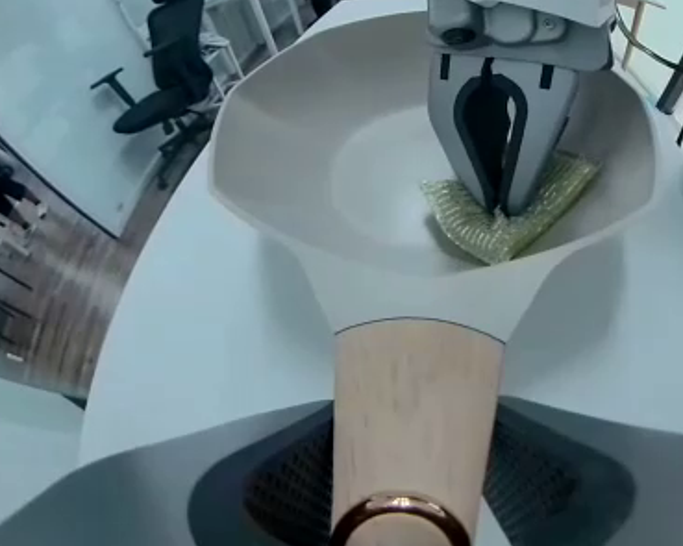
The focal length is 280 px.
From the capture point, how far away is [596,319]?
5.50 inches

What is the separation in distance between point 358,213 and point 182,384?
0.196 metres

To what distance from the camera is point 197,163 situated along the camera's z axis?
32.5 cm

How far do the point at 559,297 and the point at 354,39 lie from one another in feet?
0.966

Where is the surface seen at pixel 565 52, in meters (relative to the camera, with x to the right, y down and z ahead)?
(0.104, -0.111, 0.085)

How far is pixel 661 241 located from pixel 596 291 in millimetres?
95

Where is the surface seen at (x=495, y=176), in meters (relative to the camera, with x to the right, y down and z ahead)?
(0.102, -0.066, 0.164)

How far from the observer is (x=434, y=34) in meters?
0.113

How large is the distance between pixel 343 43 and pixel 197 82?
1.778 m

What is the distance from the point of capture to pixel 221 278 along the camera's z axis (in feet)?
0.790

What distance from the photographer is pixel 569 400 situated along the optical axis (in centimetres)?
12.7

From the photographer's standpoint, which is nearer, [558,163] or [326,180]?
[558,163]

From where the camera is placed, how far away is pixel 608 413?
0.114 m

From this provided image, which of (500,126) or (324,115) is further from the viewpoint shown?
(324,115)

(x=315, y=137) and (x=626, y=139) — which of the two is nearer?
(x=626, y=139)

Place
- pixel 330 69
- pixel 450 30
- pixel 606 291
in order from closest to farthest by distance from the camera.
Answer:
pixel 450 30, pixel 606 291, pixel 330 69

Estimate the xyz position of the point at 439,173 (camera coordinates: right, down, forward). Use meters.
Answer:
(0.081, -0.086, 0.218)

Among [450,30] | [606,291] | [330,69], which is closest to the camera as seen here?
[450,30]

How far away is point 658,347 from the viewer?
0.378 ft

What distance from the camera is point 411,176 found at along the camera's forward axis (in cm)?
22.4

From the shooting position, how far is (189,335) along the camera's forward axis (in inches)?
8.94

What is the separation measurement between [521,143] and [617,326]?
144 millimetres

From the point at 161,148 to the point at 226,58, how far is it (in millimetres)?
1080
